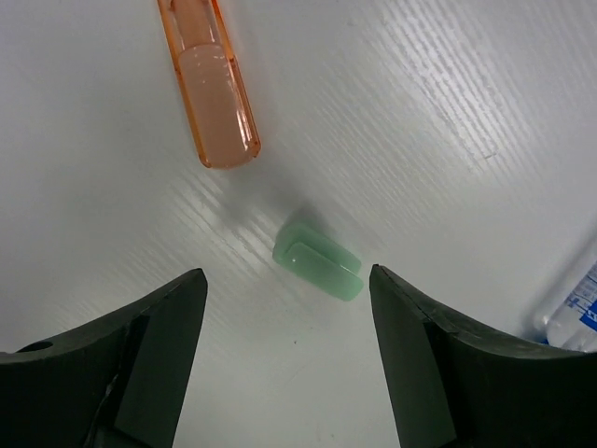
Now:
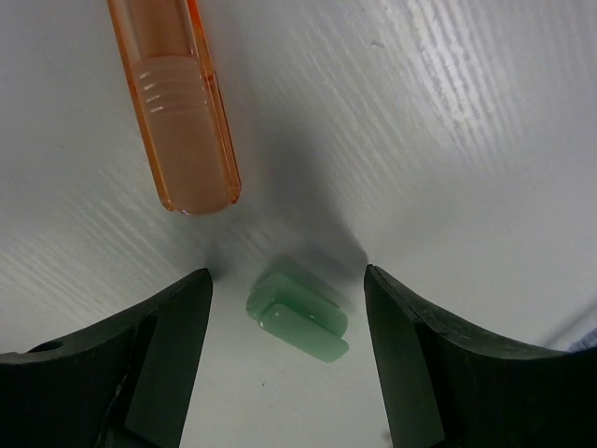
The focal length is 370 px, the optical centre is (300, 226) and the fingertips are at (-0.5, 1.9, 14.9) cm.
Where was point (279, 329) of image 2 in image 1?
[300, 266]
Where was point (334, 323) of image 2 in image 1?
[348, 263]
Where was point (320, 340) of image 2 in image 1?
[337, 276]
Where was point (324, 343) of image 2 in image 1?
[341, 280]
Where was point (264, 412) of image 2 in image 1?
[297, 374]
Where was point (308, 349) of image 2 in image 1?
[326, 288]
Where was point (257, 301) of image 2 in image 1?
[280, 245]
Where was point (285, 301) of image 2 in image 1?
[304, 242]
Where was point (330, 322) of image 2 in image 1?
[345, 262]
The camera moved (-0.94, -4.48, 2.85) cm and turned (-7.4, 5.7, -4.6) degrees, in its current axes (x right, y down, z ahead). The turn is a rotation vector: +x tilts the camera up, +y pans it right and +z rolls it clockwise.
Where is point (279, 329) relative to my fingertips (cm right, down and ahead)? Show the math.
Match in image 1: (300, 266)
Lens distortion: small
Corrected for the turn = (300, 266) rotated by (7.4, -5.7, 4.6) degrees = (262, 217)
Disparity in y = 217 - 329 = -112 px
Pixels from centre = 217 - 226 = -9 px
Depth = (focal length * move down - pixels from centre * move ahead) / disparity = (370 * (-4.48) - (-9) * 2.85) / (-112) = (-1657.6 - (-25.65)) / (-112) = -1631.95 / (-112) = 14.6 cm
Right of the camera = (x - centre x) * depth / focal length = (279 - 300) * 14.6 / 370 = -0.8 cm
Down from the camera = (y - centre y) * depth / focal length = (329 - 226) * 14.6 / 370 = 4.1 cm
Offset = (right, down, depth) - fingertips = (-0.8, 4.1, 14.6) - (-0.5, 1.9, 14.9) = (-0.3, 2.2, -0.3) cm
Between the fingers? maybe
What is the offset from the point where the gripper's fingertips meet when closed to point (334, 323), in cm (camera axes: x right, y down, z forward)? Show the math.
Match in image 1: (348, 263)
Lens distortion: small
Corrected for the turn = (348, 263) rotated by (7.4, -5.7, 4.6) degrees = (310, 217)
Disparity in y = 217 - 323 = -106 px
Pixels from centre = 217 - 226 = -9 px
Depth = (focal length * move down - pixels from centre * move ahead) / disparity = (370 * (-4.48) - (-9) * 2.85) / (-106) = (-1657.6 - (-25.65)) / (-106) = -1631.95 / (-106) = 15.4 cm
Right of the camera = (x - centre x) * depth / focal length = (334 - 300) * 15.4 / 370 = 1.4 cm
Down from the camera = (y - centre y) * depth / focal length = (323 - 226) * 15.4 / 370 = 4.0 cm
Offset = (right, down, depth) - fingertips = (1.4, 4.0, 15.4) - (-0.5, 1.9, 14.9) = (1.9, 2.1, 0.5) cm
Between the fingers? maybe
